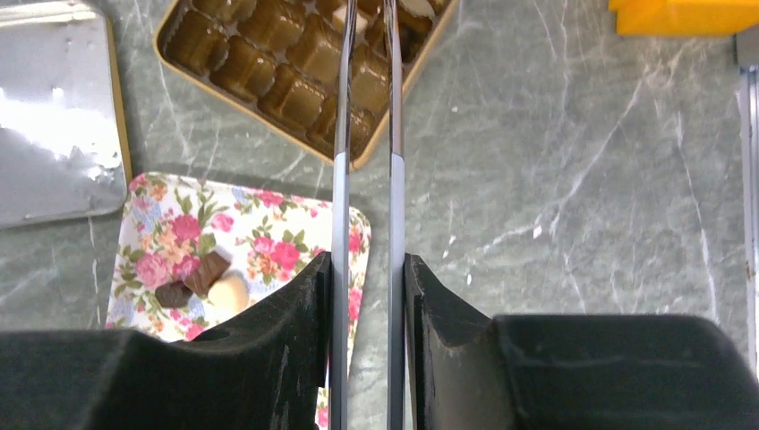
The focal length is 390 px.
In the picture, is moving to the chocolate at (214,264) from the centre a move away from or towards the left edge? towards
From the camera's view, to which side is the gripper displaced from the chocolate at (214,264), right or left? right
